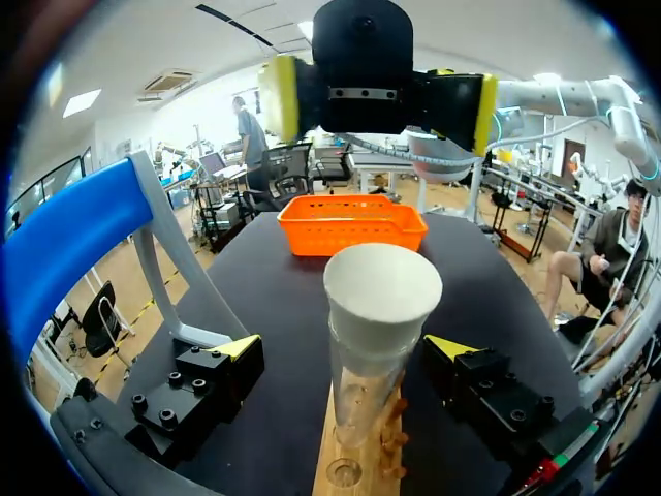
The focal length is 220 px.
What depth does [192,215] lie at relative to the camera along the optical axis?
8.703 ft

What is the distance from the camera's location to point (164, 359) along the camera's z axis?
22.9 cm

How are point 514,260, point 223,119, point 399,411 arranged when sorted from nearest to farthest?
point 399,411 → point 514,260 → point 223,119

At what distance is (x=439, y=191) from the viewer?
3.62 m

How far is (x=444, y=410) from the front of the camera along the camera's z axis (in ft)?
0.60

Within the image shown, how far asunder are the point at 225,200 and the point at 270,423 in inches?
116.20

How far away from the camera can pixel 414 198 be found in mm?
3034

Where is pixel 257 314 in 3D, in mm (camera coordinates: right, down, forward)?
(-132, 89, 322)

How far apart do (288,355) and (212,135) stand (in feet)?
13.00

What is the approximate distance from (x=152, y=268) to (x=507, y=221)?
3642mm

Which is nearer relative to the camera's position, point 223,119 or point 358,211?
point 358,211

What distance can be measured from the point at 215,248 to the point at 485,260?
2301mm

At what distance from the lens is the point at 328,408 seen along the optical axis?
0.20m

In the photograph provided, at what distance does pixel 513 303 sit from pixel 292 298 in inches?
15.72

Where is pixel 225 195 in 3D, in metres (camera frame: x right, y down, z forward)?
(-1.648, -0.900, 2.738)

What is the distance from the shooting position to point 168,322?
241 millimetres

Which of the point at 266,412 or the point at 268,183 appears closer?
the point at 266,412

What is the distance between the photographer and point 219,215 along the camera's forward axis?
223.8cm

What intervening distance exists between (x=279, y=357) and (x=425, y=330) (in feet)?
0.67

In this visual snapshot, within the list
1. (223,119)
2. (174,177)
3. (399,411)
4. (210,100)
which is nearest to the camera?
(399,411)

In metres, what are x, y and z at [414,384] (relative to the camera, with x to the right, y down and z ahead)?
(0.087, 0.149, 0.218)

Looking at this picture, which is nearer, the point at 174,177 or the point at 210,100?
the point at 174,177

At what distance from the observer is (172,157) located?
2079 millimetres
